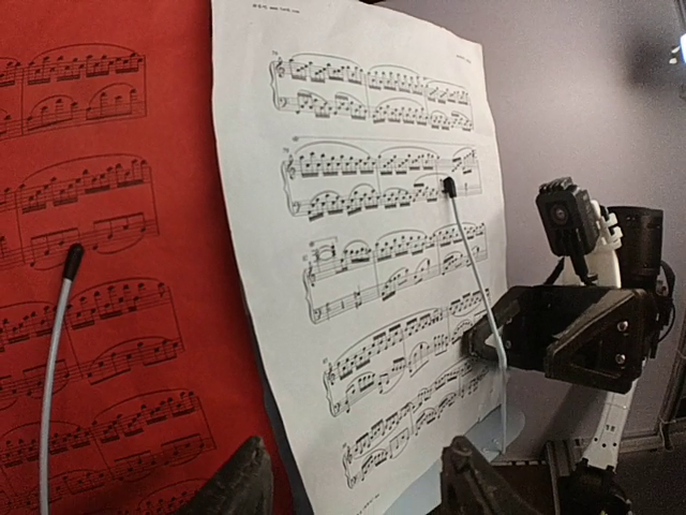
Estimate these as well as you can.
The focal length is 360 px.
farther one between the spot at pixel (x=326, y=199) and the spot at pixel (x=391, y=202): spot at pixel (x=391, y=202)
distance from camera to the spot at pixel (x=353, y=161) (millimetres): 172
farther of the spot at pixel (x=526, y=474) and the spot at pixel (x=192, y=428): spot at pixel (x=526, y=474)
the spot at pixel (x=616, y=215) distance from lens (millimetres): 247
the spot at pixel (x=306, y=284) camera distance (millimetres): 156
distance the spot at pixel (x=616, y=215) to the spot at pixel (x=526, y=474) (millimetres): 613
